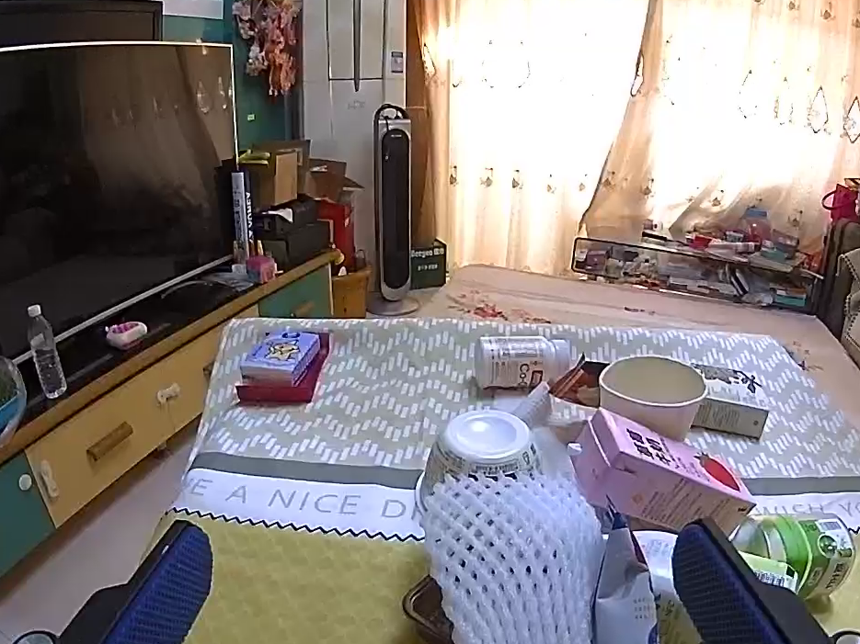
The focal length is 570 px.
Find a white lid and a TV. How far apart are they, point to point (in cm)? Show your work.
White lid: pixel (482, 436), depth ≈ 35.4 cm
TV: pixel (52, 175), depth ≈ 123.2 cm
Difference in the image plane ≈ 122.6 cm
Depth difference = 123.2 - 35.4 = 87.8 cm
Straight-line distance = √(difference in the image plane² + depth difference²) = √(122.6² + 87.8²) = 150.8 cm
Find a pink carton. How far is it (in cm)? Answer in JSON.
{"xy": [656, 479], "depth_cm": 30.0}
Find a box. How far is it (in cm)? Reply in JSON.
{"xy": [430, 258], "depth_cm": 276.4}
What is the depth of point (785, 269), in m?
2.283
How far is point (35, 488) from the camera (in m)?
1.047
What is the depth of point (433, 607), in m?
0.281
